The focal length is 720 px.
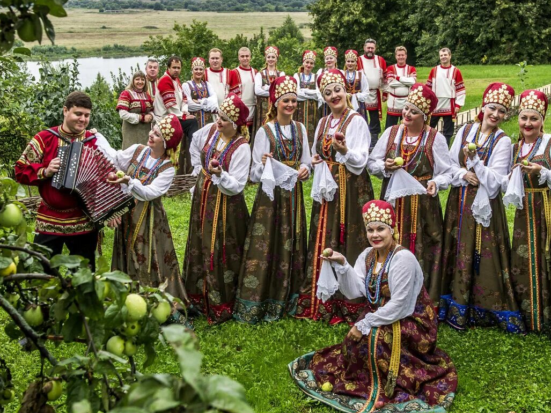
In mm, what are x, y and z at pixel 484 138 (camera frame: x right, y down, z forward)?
(1769, -579, 6048)

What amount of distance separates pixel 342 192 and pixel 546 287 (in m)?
1.88

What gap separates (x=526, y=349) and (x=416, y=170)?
5.67ft

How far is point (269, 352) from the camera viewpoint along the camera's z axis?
588 centimetres

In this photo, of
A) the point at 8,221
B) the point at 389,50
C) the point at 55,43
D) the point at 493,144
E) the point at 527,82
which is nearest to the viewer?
the point at 55,43

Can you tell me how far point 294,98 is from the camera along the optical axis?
6.31 m

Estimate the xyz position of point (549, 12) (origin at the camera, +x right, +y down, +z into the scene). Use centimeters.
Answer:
(864, -613, 2240)

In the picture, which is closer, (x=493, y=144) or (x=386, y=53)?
(x=493, y=144)

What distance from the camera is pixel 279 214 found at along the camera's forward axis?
6381 millimetres

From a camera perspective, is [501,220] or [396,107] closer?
[501,220]

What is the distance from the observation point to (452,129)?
1209cm

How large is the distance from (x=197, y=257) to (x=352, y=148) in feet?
5.55

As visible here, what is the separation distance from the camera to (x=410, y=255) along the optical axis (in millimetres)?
4934

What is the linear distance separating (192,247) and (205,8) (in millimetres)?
35621

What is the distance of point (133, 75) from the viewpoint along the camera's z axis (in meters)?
10.5

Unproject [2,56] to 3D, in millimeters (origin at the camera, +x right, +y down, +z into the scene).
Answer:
(-867, -476, 2259)

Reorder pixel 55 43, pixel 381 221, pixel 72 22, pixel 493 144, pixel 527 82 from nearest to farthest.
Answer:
pixel 55 43
pixel 381 221
pixel 493 144
pixel 527 82
pixel 72 22

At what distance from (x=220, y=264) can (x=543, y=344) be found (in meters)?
2.81

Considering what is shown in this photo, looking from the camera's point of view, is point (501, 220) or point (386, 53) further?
point (386, 53)

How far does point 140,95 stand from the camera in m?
10.2

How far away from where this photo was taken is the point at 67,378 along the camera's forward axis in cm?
167

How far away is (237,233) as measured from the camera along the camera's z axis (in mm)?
6442

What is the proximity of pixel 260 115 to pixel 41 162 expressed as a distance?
7.05m
